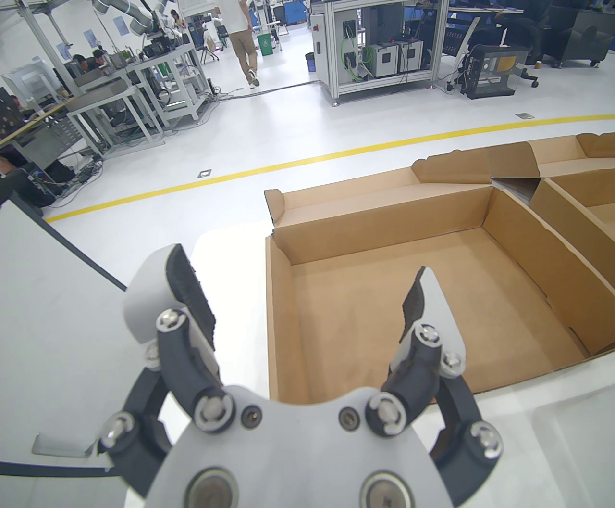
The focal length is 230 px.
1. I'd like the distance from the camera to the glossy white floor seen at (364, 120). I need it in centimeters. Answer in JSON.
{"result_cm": 233}
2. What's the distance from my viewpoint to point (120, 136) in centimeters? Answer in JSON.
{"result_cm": 325}
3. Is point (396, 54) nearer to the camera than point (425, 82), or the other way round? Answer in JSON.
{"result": "point (396, 54)"}
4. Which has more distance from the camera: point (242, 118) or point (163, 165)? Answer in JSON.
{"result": "point (242, 118)"}
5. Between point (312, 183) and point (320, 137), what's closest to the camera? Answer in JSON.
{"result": "point (312, 183)"}
